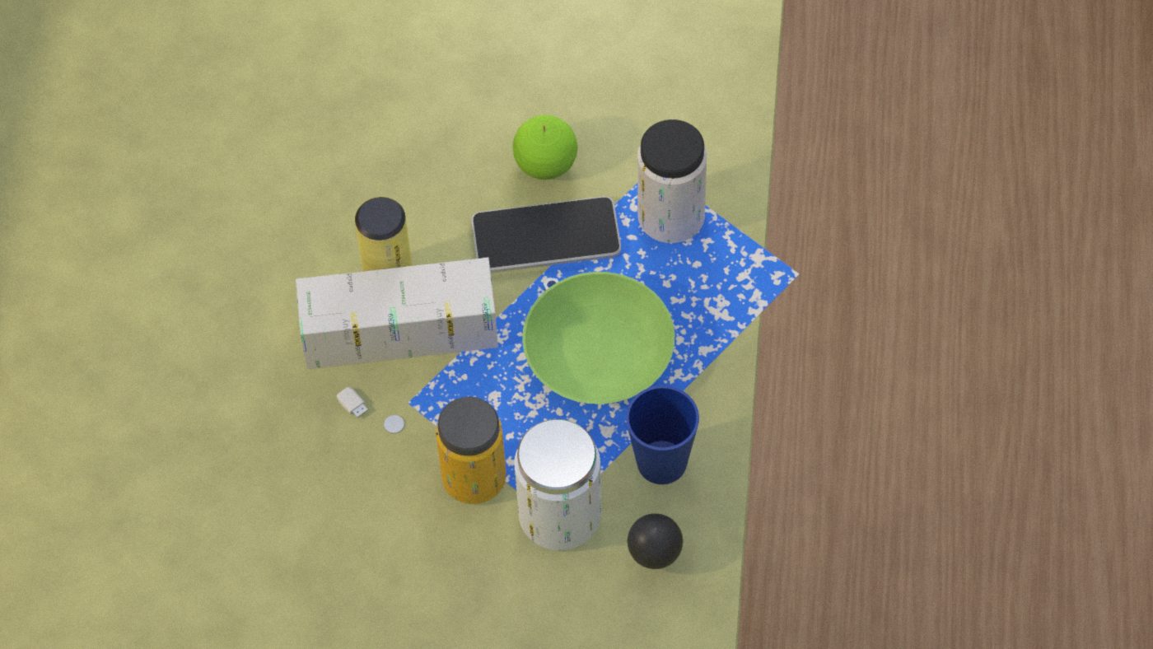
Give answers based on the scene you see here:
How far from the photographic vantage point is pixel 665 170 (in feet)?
10.018

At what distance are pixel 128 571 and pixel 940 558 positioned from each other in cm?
123.7

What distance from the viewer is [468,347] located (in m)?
3.105

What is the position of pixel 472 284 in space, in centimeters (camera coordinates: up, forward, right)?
(4.2, 306.8, -10.9)

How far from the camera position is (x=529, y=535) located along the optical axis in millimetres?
2989

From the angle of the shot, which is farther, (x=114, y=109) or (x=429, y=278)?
(x=114, y=109)

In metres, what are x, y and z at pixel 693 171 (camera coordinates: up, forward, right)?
(0.160, 3.066, 0.123)

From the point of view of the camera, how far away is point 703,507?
301.5cm

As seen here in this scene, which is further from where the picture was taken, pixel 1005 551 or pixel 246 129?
pixel 1005 551

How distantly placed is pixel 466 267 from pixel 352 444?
22.1 centimetres

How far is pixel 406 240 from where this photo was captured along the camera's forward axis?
3069mm

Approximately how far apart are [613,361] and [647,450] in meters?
0.177

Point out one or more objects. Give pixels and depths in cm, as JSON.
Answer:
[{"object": "jar", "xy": [471, 450], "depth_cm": 291.9}, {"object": "plug", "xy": [352, 402], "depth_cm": 307.5}]

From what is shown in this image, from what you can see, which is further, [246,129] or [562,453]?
[246,129]

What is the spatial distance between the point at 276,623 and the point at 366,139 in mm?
591

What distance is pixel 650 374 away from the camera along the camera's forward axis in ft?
10.086

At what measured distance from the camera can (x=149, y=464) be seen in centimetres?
305.3

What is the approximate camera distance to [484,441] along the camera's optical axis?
292.1 cm
